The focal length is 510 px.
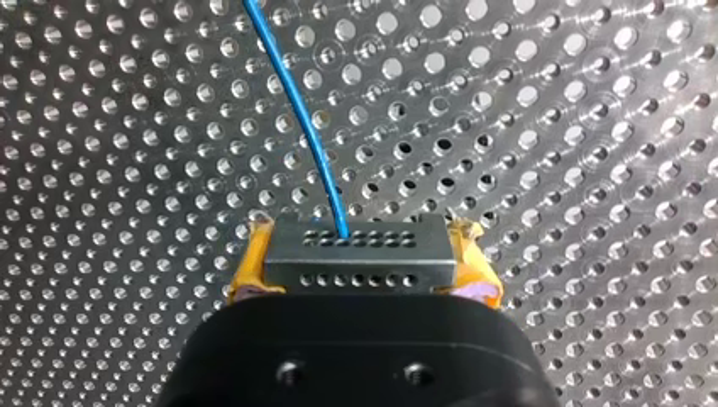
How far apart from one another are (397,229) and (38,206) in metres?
0.297

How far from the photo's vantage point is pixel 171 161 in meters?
0.291

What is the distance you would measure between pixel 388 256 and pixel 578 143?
0.160 meters

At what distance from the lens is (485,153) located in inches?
9.75

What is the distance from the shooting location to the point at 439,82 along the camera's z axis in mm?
238

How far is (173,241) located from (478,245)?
0.597 ft

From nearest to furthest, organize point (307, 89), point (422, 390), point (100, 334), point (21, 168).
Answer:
point (422, 390), point (307, 89), point (21, 168), point (100, 334)

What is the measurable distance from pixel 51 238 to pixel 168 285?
88 millimetres

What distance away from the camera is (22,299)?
1.198 ft

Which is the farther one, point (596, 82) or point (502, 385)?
point (596, 82)

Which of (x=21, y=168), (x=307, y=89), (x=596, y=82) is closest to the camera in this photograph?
(x=596, y=82)

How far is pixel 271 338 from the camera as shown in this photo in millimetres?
78

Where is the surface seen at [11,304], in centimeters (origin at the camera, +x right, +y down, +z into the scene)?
(-25.4, 6.3, 37.0)

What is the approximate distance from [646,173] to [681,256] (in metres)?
0.047

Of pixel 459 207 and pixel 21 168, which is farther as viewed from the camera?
pixel 21 168

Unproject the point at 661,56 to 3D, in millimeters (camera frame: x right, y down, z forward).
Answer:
(126, -67, 214)

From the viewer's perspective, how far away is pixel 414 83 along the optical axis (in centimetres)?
24.2

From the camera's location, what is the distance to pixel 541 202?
0.252 meters

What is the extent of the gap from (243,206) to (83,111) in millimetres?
108

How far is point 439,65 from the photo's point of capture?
235 millimetres

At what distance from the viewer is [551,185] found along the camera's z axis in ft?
0.810

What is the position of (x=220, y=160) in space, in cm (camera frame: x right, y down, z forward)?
(-7.8, -3.2, 28.2)

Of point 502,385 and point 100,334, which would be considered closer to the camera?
point 502,385
